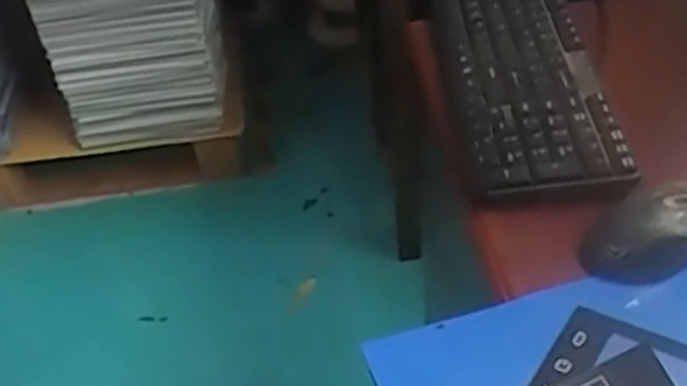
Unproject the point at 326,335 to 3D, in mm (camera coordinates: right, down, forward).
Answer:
(-27, 230, 1352)

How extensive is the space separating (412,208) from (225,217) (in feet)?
1.177

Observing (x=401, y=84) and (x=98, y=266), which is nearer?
(x=401, y=84)

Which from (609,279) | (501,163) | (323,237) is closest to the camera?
(609,279)

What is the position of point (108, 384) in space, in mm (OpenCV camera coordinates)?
(-388, 317, 1388)

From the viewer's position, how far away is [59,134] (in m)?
1.521

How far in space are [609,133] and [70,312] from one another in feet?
3.573

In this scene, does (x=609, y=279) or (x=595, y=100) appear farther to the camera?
(x=595, y=100)

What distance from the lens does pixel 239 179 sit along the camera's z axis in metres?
1.566

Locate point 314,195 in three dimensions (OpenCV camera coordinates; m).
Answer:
(-0.052, 0.005, 1.527)

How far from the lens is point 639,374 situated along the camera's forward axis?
10.53 inches

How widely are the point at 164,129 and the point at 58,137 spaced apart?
0.189 meters

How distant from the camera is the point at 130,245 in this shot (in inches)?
59.87

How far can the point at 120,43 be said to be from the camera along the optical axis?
1438 mm

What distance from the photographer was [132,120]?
152.2cm

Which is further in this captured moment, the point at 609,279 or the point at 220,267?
the point at 220,267

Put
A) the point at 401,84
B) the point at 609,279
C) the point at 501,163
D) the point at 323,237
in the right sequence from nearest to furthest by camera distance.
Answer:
the point at 609,279 → the point at 501,163 → the point at 401,84 → the point at 323,237

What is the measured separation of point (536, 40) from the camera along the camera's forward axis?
733 mm

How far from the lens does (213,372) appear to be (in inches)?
54.08

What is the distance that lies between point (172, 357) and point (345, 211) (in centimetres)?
38.9

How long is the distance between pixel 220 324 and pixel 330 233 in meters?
0.244

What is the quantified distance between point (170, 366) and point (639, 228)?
1002 millimetres

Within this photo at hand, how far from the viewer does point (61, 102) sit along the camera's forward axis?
1488 mm
